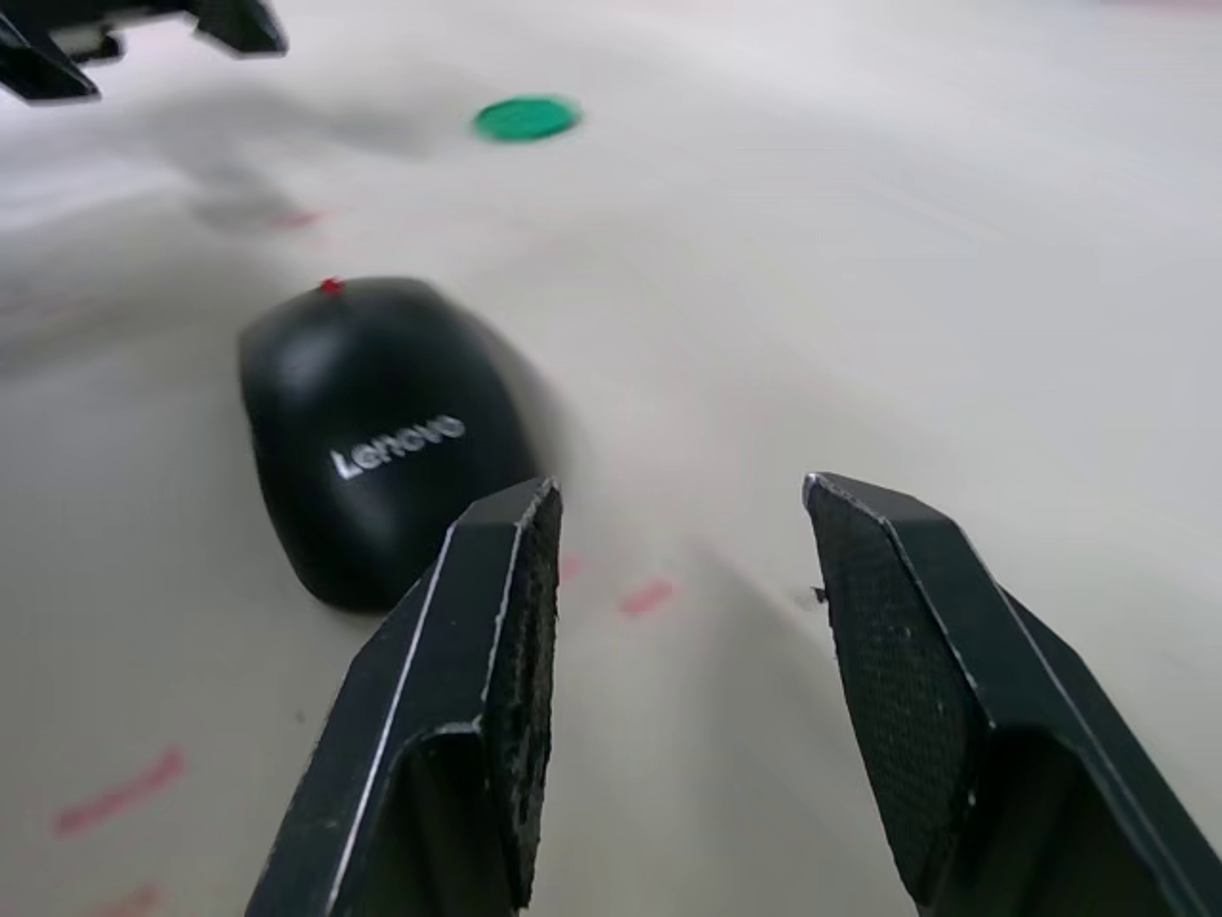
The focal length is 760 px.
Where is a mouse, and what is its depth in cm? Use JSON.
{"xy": [388, 421], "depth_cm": 16.7}
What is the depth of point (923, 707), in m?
0.065
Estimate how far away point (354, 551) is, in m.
0.154
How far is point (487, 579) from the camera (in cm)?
6.8
